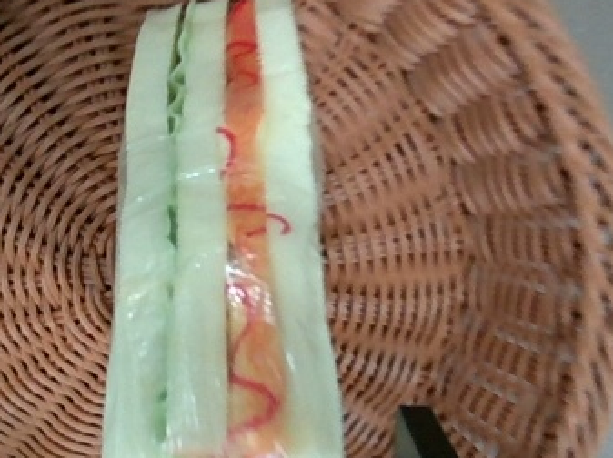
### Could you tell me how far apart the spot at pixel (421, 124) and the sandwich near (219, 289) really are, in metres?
0.118 m.

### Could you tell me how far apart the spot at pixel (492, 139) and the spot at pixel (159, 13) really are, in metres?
0.112 m.

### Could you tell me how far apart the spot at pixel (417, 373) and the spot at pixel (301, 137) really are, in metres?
0.121 m.

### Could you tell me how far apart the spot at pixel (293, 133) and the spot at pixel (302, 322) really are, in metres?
0.053 m.

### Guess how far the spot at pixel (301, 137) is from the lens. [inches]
7.2 in.

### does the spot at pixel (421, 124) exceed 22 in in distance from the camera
No.

